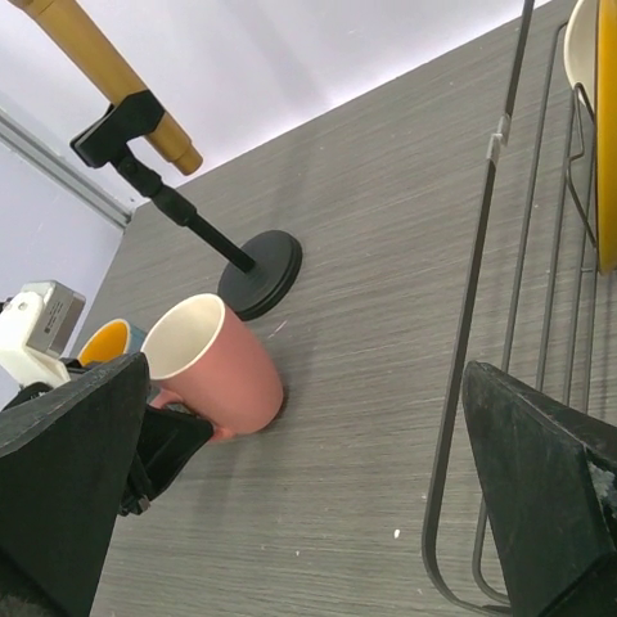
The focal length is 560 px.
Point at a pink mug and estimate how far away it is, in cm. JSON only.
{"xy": [211, 366], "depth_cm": 40.4}
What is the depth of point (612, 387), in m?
0.321
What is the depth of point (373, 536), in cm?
36.6
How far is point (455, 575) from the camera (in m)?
0.321
